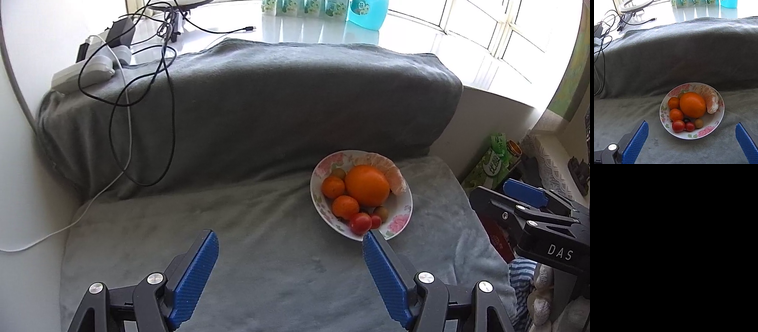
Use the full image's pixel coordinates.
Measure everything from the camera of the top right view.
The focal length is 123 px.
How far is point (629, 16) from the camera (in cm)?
50.1
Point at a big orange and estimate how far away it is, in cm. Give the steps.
Location: (692, 105)
Edges: (682, 95), (703, 115)
Apparent size = √((703 − 682)² + (115 − 95)²) = 29 px
True size ≈ 7.5 cm
Depth = focal length × true size ÷ apparent size = 123 × 7.5 ÷ 29 = 31.8 cm
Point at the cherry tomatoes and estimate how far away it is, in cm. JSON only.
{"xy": [678, 126], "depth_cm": 28.7}
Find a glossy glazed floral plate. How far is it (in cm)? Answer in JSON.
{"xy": [710, 123], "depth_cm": 30.4}
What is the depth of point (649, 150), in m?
0.290
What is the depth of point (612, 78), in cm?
38.9
